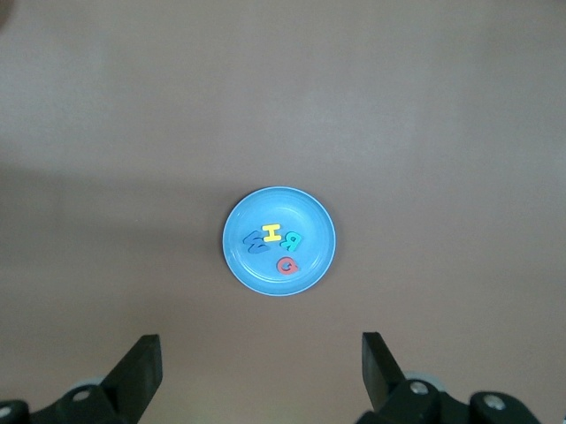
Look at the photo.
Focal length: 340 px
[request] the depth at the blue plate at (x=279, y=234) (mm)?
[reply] 610 mm.
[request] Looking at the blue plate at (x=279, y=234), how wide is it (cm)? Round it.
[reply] 20 cm.
